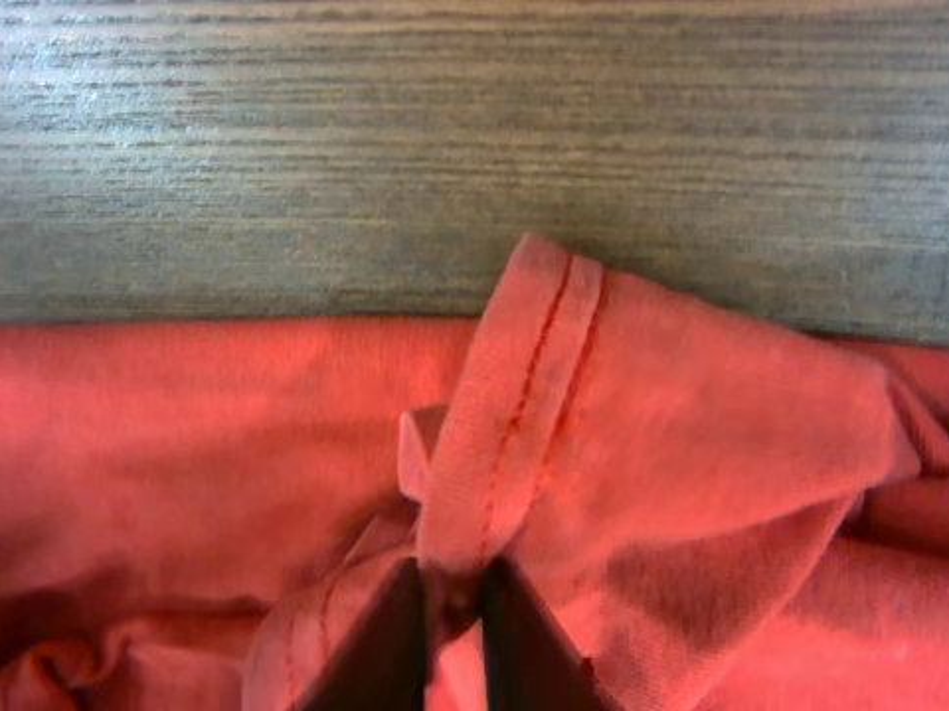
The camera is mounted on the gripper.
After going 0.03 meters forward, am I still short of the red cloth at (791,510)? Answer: No
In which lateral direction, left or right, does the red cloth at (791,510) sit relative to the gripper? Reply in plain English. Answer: For alignment with the red cloth at (791,510), the direction of travel is right.
